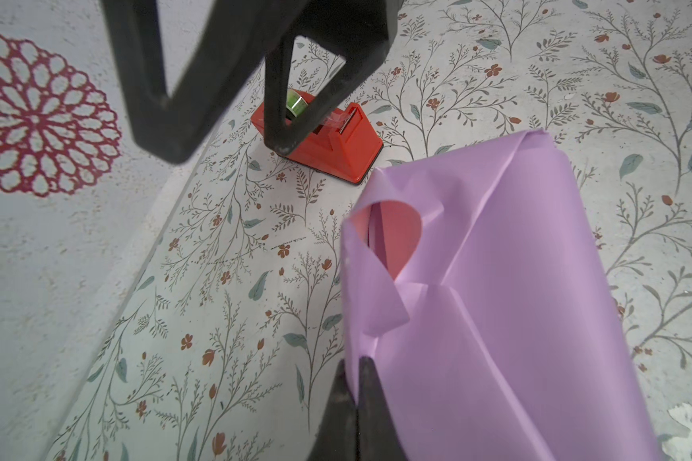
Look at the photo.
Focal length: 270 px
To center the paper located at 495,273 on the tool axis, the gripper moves 2 in to the right and 1 in up.
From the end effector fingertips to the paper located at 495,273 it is 2 in.
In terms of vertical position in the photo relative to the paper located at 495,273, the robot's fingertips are further down.
